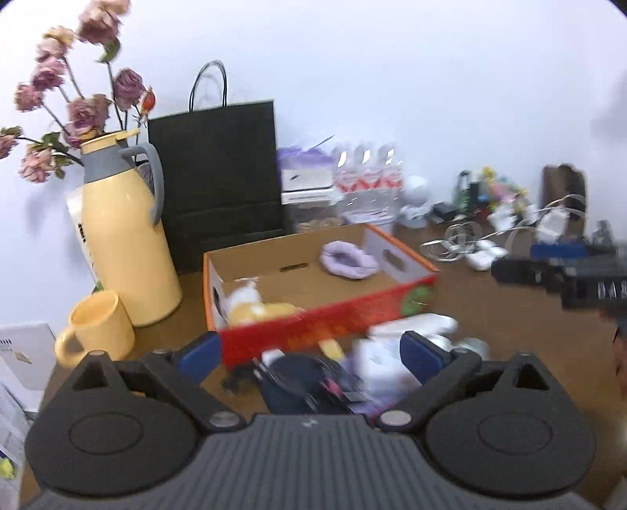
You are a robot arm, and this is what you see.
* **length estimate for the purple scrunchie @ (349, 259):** 10.8 cm
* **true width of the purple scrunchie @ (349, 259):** 6.1 cm
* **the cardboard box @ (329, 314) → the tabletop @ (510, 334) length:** 28.3 cm
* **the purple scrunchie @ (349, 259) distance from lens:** 51.4 cm
